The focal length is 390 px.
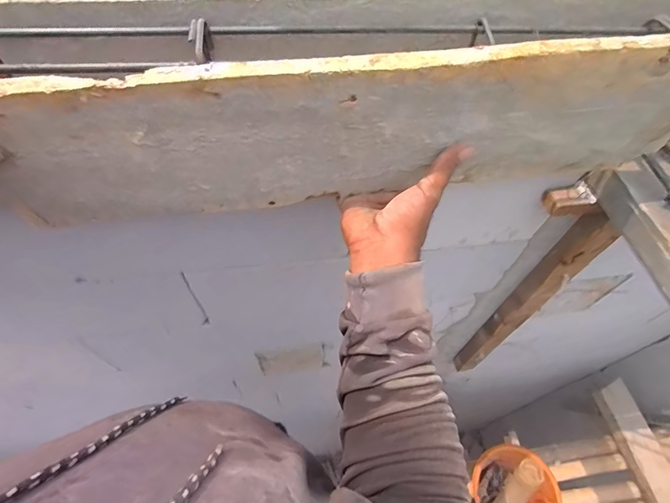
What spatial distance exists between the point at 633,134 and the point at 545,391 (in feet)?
7.472

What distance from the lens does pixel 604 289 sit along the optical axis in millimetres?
930

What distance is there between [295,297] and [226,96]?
1.932 feet

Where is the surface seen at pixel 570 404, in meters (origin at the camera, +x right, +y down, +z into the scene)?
(1.272, 0.824, 2.074)

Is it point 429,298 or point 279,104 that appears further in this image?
point 429,298

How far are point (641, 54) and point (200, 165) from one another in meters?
0.405

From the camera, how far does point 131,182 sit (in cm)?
38.1

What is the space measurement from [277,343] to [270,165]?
26.35 inches

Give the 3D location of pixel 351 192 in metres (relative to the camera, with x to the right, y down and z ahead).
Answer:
(0.018, -0.065, 0.437)

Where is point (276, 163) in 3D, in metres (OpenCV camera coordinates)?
(-0.055, -0.084, 0.381)

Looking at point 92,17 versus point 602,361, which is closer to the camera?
point 92,17

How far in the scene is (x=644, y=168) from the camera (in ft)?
1.618

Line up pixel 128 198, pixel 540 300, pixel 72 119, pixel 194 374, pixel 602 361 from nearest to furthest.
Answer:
pixel 72 119 → pixel 128 198 → pixel 540 300 → pixel 194 374 → pixel 602 361

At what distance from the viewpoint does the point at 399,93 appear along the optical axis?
1.078 feet

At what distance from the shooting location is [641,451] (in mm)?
1351

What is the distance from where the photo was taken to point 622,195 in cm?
49.4

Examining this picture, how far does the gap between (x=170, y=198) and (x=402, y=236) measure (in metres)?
0.236

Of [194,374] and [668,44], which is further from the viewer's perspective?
[194,374]

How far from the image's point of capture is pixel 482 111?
0.364m

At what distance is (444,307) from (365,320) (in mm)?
578

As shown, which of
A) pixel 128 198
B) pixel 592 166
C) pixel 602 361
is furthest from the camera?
pixel 602 361

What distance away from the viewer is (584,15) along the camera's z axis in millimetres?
432

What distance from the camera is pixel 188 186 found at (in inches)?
15.58
